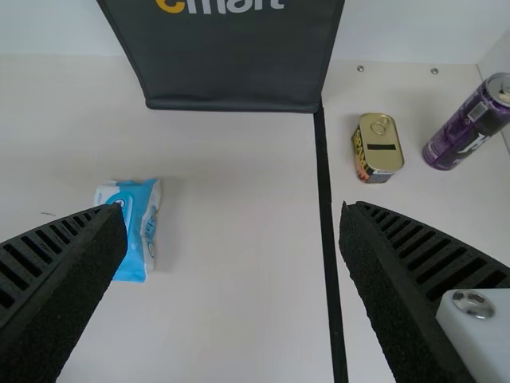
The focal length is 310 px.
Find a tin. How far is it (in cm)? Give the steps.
Pixel: (378, 151)
Edges: (373, 113), (382, 182)
Size in the image = sqrt((382 - 373)^2 + (182 - 113)^2) = 70 px
True size: about 10.9 cm
Distance = focal length * true size / size in the image = 310 * 10.9 / 70 = 48.3 cm
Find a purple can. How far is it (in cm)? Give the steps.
Pixel: (482, 116)
Edges: (459, 109), (488, 139)
Size in the image = sqrt((488 - 459)^2 + (139 - 109)^2) = 42 px
True size: about 5.2 cm
Distance = focal length * true size / size in the image = 310 * 5.2 / 42 = 38.4 cm
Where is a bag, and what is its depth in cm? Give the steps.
Pixel: (202, 55)
Edges: (127, 56), (330, 56)
Size in the image = 330 - 127 = 203 px
True size: about 29.2 cm
Distance = focal length * true size / size in the image = 310 * 29.2 / 203 = 44.6 cm
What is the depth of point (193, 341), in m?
0.393
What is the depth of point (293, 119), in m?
0.541
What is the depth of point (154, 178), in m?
0.456
